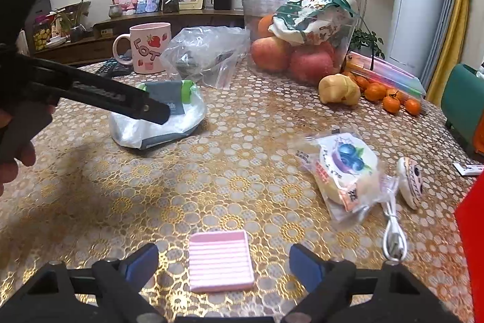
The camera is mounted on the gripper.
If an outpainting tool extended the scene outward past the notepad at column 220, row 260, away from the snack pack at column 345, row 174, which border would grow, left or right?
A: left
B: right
A: left
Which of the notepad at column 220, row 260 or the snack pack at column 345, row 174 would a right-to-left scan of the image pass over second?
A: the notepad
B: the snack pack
A: the notepad
